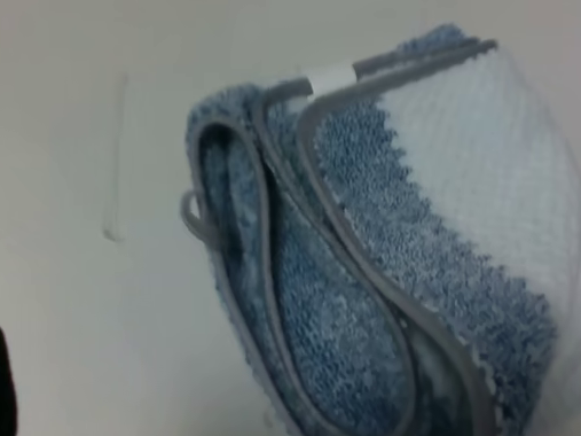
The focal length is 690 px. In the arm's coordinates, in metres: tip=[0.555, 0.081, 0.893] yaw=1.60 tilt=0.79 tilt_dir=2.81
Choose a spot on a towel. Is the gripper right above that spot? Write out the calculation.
Towel: pixel (395, 224)
Going straight down, the gripper lands at: (134, 406)
Error right in the picture ~ 0.083 m
Error up in the picture ~ 0.064 m
Picture right, in the arm's axes = (cos(yaw), sin(yaw)) = (cos(1.60), sin(1.60)) = (-0.029, 1.000)
Picture up, in the arm's axes = (-sin(yaw), cos(yaw)) = (-1.000, -0.029)
Move = error right * picture right + error up * picture up = 0.083 * (-0.029, 1.000) + 0.064 * (-1.000, -0.029) = (-0.066, 0.081) m
Goal = tip + move = (0.555, 0.081) + (-0.066, 0.081) = (0.489, 0.162) m
Length of the move = sqrt((-0.066)**2 + 0.081**2) = 0.104 m
Lined up (within 0.02 m)? 0.104 >= 0.02, so no
